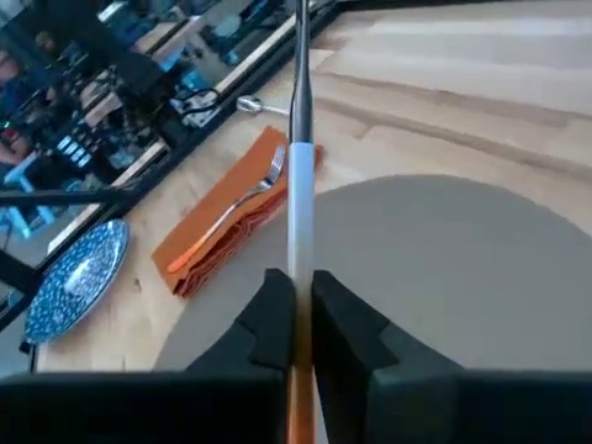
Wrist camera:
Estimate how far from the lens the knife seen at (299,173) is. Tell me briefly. Approximately 10.2 cm.
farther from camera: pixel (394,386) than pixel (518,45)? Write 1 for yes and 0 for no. 0
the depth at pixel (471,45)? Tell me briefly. 43.9 cm or so.
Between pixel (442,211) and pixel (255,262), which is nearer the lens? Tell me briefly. That's pixel (442,211).
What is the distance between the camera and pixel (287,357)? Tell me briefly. Roughly 6.2 cm.
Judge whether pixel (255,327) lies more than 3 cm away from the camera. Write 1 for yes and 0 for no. 1
